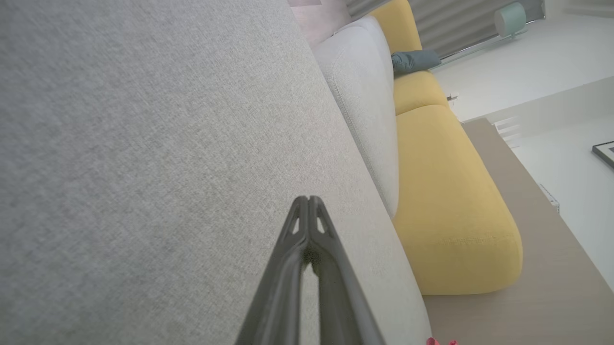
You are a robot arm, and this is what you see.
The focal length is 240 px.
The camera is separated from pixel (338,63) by 62.6 cm.
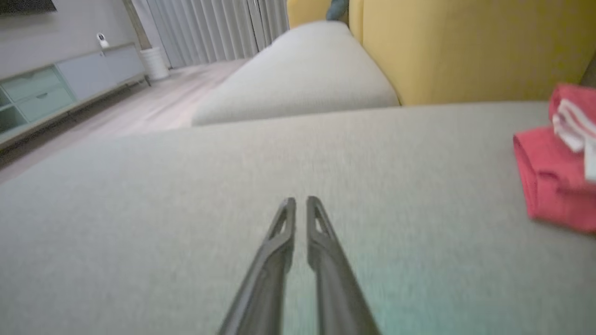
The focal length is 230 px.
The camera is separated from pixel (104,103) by 241.6 cm.
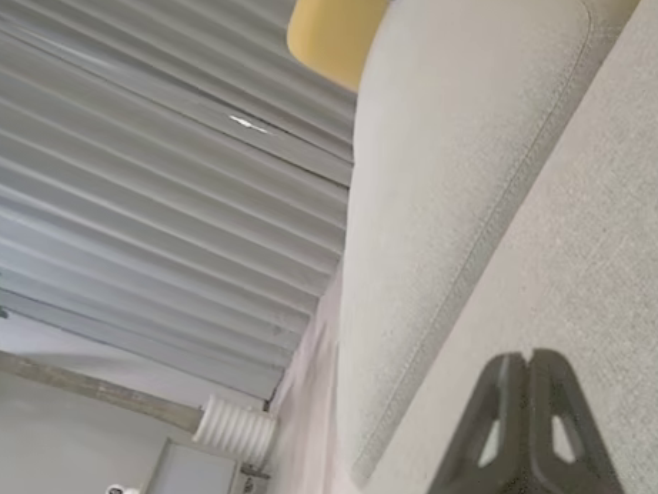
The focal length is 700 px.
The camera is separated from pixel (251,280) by 415.4 cm.
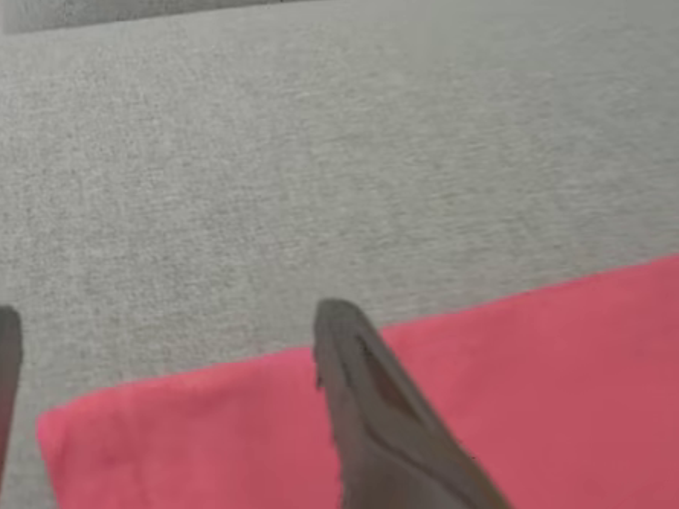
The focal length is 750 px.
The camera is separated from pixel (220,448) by 15.4 cm.
